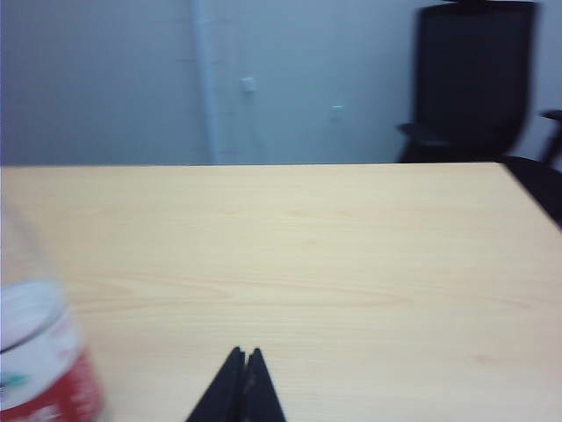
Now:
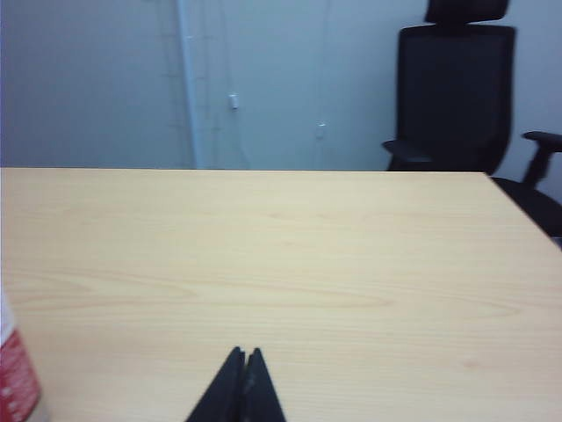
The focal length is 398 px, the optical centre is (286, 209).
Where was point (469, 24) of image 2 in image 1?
[489, 1]
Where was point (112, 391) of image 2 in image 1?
[162, 385]
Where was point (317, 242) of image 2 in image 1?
[337, 239]
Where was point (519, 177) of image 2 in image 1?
[536, 156]
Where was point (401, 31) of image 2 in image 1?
[421, 10]
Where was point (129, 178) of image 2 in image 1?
[155, 175]
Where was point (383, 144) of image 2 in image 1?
[398, 126]
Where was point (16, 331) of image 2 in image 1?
[84, 342]
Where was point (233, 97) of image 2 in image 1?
[247, 80]
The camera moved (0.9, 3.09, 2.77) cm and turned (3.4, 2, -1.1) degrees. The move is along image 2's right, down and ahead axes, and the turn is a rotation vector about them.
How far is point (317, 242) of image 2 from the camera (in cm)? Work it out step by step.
In image 1: (337, 239)
Lens distortion: small
Without the rotation = (337, 239) rotated by (-3.4, -2, 1.1) degrees = (322, 264)
Shift in y = 264 - 242 = 22 px
Pixels from centre = 264 - 209 = 55 px
Depth = (focal length × move down - pixels from centre × move ahead) / shift = (398 × 3.09 - 55 × 2.77) / 22 = (1229.82 - 152.35) / 22 = 1077.47 / 22 = 49.0 cm
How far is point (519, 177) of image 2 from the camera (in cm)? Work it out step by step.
In image 1: (536, 156)
Lens distortion: small
Without the rotation = (536, 156) rotated by (-3.4, -2, 1.1) degrees = (516, 185)
Shift in y = 185 - 177 = 8 px, too small to triangulate
Depth by eye ≈ 181.6 cm
